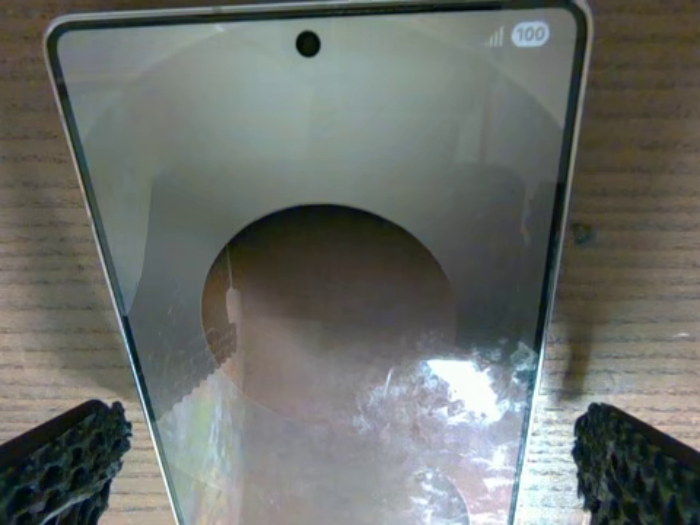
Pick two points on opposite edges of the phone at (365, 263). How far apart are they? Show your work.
Real span ~ 8.2 cm
Edge pixels: (104, 263), (557, 263)
Apparent span = 557 - 104 = 453 px
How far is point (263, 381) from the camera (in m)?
0.096
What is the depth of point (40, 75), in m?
0.076
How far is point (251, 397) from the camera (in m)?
0.098
